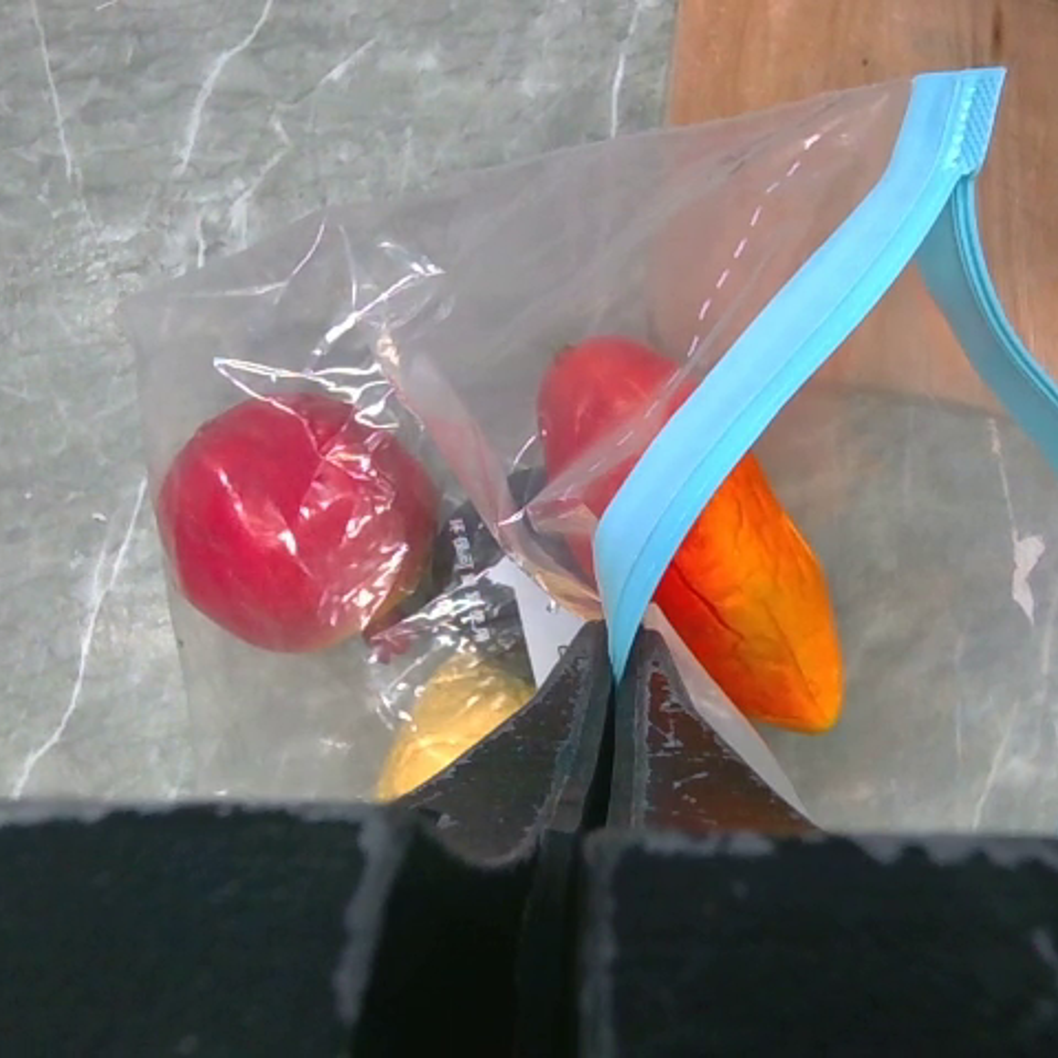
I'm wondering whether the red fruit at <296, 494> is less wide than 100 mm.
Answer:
yes
